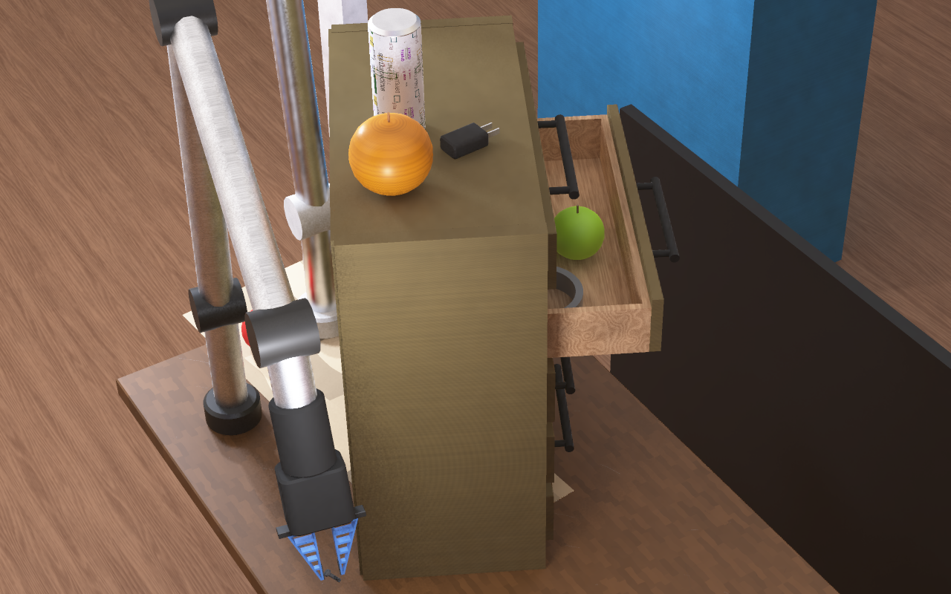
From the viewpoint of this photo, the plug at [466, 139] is 6.0 feet away.
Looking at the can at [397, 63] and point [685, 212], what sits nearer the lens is the can at [397, 63].
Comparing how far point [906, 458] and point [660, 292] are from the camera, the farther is point [906, 458].
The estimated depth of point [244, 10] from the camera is 14.3 feet.
